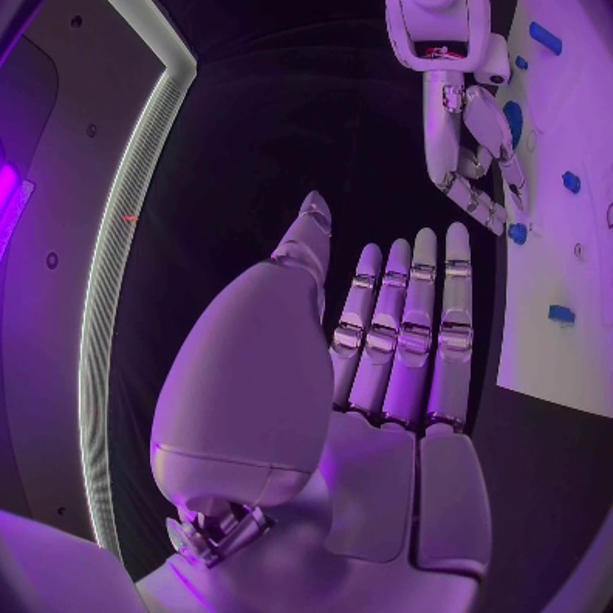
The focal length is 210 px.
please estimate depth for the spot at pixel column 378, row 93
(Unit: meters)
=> Depth: 0.705 m.
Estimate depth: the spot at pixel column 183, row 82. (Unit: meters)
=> Around 1.046 m.
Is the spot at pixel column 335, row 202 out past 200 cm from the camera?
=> No
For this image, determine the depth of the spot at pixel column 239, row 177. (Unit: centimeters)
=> The spot at pixel column 239, row 177 sits about 82.8 cm away.
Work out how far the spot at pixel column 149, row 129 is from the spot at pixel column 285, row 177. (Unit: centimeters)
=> About 111.4 cm, straight-line.
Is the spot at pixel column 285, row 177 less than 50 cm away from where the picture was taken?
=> No
